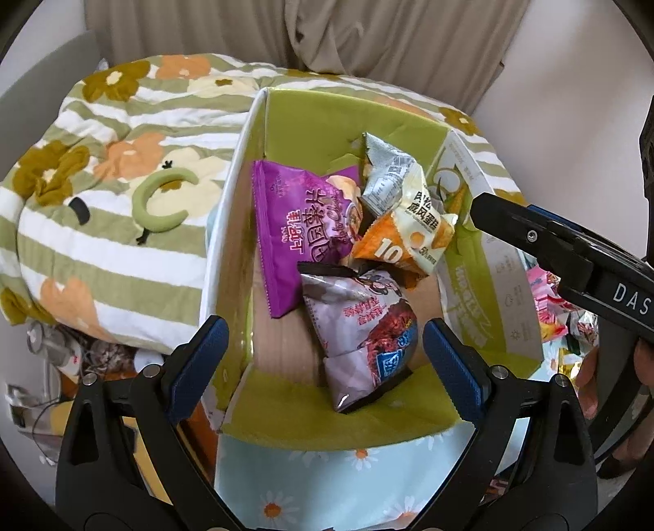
Prompt: How do the spot at (439,366) and the spot at (240,43) compare, which is closer to the camera?
Response: spot at (439,366)

Prompt: Depth of the spot at (455,298) from the viewer, in centimetres? Number only.
Response: 26.7

Prompt: In this picture, how far from the camera is the spot at (470,59), in centimetres? Number only.
Response: 89.1

Prompt: The spot at (382,44) — depth, in centimetres? Number only.
Response: 89.8

Prompt: Estimate, in the real 3D scene, the distance from the spot at (382,44) to the spot at (455,298). Give it in centimetres. Number only.
Response: 123.0

Prompt: The spot at (217,121) — depth, in centimetres? Number only.
Response: 64.6

Prompt: Measure the straight-line distance from the spot at (470,59) to the spot at (240,43). Give it in centimetres. Number only.
Response: 117.6

Prompt: dist the spot at (217,121) to the spot at (439,366), in centimetres? Number only.
Response: 80.4

